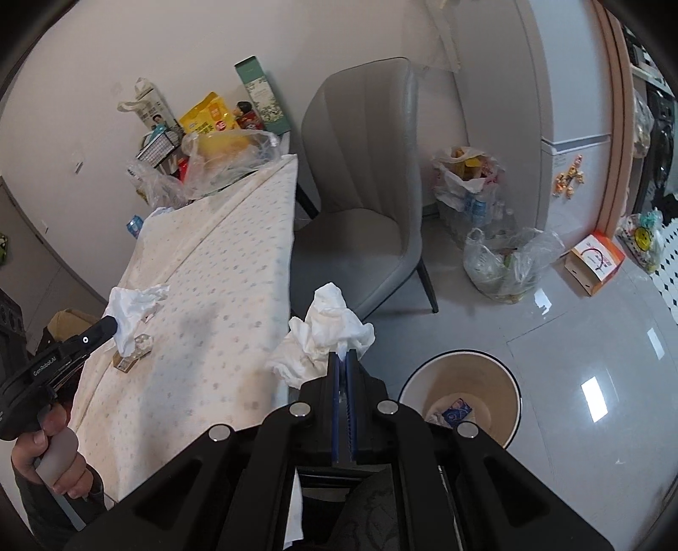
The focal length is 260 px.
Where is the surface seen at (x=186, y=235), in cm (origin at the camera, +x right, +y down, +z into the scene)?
(-36.7, -13.3, 54.2)

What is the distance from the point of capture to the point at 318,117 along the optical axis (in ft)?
2.233

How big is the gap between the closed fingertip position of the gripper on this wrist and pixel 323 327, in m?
0.020

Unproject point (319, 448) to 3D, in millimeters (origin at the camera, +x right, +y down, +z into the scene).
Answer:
(-6, 47, 67)

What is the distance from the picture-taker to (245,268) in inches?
13.17

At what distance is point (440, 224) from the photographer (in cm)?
127.1

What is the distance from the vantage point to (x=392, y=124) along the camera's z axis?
45.4 centimetres

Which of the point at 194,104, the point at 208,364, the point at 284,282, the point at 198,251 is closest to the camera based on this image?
the point at 208,364

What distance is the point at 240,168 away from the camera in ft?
1.660

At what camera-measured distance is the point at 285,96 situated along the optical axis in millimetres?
796

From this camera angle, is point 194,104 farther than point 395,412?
Yes

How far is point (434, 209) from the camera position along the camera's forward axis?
1268 millimetres

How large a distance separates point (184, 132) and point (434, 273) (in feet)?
4.171

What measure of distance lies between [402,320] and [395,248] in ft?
1.418

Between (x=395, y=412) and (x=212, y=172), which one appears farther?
(x=212, y=172)

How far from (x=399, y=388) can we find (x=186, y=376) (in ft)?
2.508

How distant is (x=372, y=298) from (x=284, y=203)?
1.014 feet

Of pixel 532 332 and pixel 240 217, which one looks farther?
pixel 532 332

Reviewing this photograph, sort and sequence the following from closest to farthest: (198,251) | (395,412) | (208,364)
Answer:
1. (395,412)
2. (208,364)
3. (198,251)

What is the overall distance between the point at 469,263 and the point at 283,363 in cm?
90.8

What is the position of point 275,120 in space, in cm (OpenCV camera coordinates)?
(-23.9, -63.9, 80.6)

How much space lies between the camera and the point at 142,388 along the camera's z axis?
11.04 inches

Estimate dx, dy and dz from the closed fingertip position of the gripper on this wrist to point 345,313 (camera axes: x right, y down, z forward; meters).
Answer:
(0.002, -0.025, 0.001)

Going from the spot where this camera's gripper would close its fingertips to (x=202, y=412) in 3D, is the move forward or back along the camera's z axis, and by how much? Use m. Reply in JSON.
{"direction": "forward", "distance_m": 0.088}

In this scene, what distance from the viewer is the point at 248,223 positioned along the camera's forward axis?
0.425 metres

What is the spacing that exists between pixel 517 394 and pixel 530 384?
47.1 cm

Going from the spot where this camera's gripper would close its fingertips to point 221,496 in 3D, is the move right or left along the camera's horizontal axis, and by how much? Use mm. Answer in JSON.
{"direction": "left", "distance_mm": 32}
